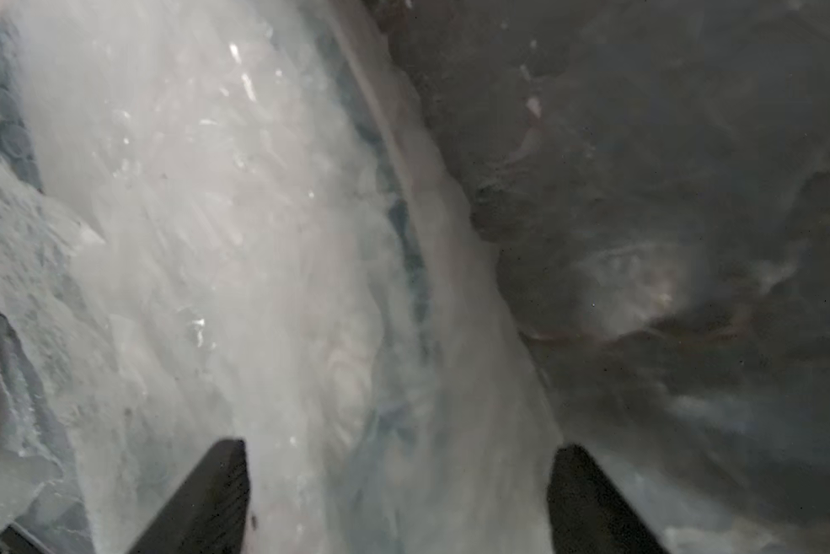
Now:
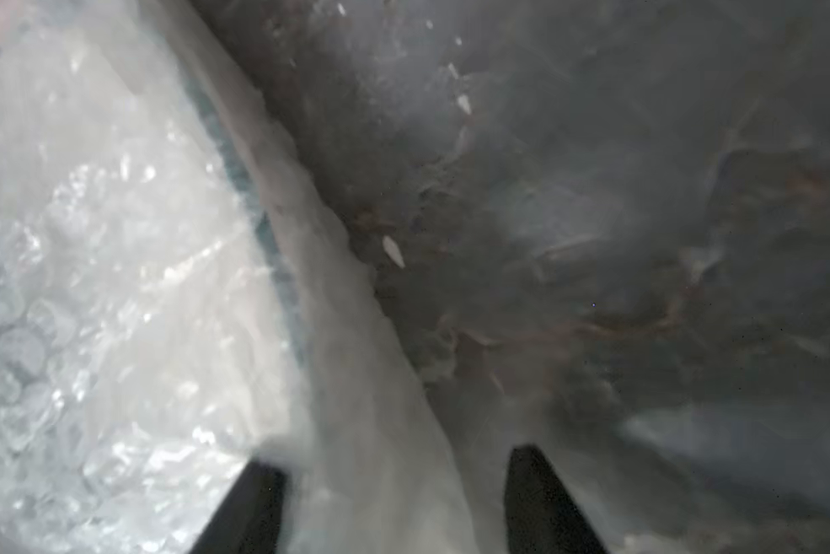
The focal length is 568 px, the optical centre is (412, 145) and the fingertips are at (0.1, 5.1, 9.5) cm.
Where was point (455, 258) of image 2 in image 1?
[510, 255]
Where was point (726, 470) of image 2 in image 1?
[779, 473]
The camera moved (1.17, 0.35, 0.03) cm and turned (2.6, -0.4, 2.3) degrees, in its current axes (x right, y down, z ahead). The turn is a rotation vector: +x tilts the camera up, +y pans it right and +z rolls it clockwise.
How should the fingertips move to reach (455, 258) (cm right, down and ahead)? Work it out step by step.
Same point in image 1: (510, 255)
Lens distortion: small
Without the rotation = (510, 255) rotated by (-2.6, 0.4, -2.3) degrees = (520, 278)
Disparity in x = 520 − 455 = 65 px
Pixels from centre = 520 − 412 = 108 px
Depth = (focal length × move right − pixels from centre × move ahead) / disparity = (568 × 1.17 − 108 × 0.03) / 65 = (664.56 − 3.24) / 65 = 661.32 / 65 = 10.2 cm
Right of the camera = (x − centre x) × depth / focal length = (455 − 412) × 10.2 / 568 = 0.8 cm
Down from the camera = (y − centre y) × depth / focal length = (258 − 145) × 10.2 / 568 = 2.0 cm
From the fingertips = (right, down, depth) − fingertips = (0.8, 2.0, 10.2) − (0.1, 5.1, 9.5) = (0.7, -3.1, 0.7) cm
Between the fingers? no
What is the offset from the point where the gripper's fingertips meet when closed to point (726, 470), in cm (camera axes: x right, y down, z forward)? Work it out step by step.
Same point in image 1: (779, 473)
Lens distortion: small
Without the rotation = (779, 473) rotated by (-2.6, 0.4, -2.3) degrees = (809, 494)
Disparity in x = 809 − 726 = 83 px
Pixels from centre = 809 − 412 = 397 px
Depth = (focal length × move right − pixels from centre × move ahead) / disparity = (568 × 1.17 − 397 × 0.03) / 83 = (664.56 − 11.91) / 83 = 652.65 / 83 = 7.9 cm
Right of the camera ≈ 4.4 cm
Down from the camera ≈ 4.2 cm
From the fingertips = (right, down, depth) − fingertips = (4.4, 4.2, 7.9) − (0.1, 5.1, 9.5) = (4.3, -0.9, -1.6) cm
Between the fingers? maybe
